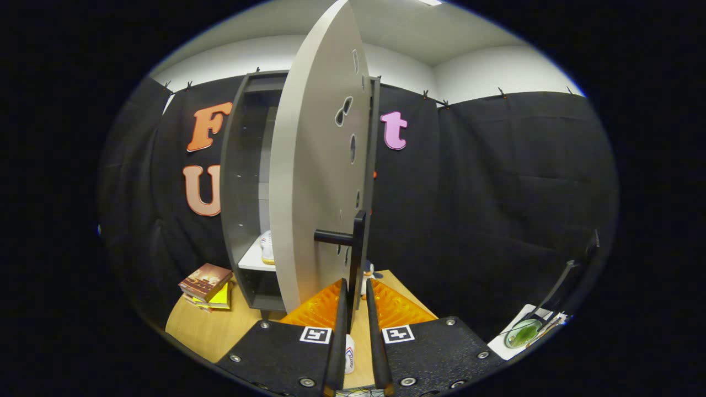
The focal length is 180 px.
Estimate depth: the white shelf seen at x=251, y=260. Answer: approx. 17.0 in
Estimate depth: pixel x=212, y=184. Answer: approx. 25.9 in
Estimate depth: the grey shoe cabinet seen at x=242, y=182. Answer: approx. 18.2 in
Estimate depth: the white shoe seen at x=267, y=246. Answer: approx. 17.0 in
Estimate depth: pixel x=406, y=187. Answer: approx. 41.2 in
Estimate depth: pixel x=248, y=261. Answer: approx. 16.8 in
